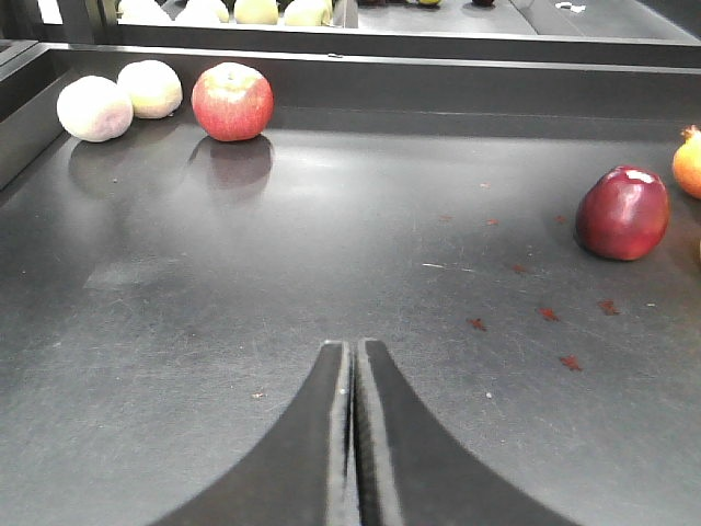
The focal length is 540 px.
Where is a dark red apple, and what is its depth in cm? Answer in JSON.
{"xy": [624, 210], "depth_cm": 48.8}
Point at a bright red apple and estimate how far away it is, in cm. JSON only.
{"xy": [232, 95], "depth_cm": 65.5}
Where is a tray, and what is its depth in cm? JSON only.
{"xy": [183, 267], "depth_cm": 49.7}
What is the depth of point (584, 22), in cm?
121.1
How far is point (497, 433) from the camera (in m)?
0.368
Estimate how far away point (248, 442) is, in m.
0.355
